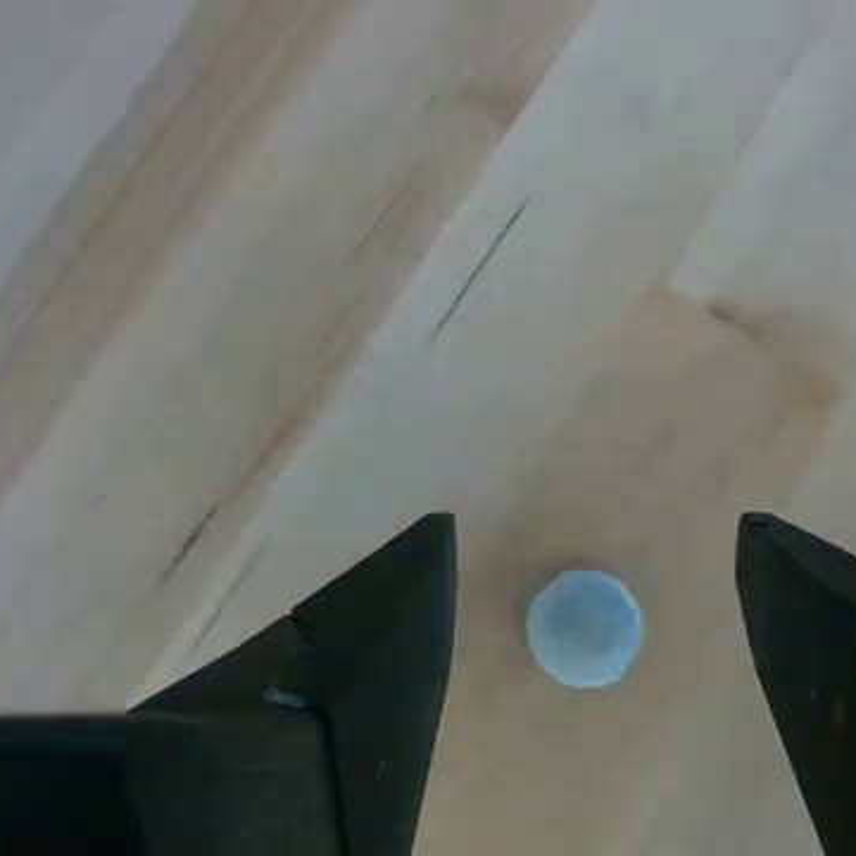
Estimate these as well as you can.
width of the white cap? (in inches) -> 0.8 in.
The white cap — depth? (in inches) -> 5.5 in.
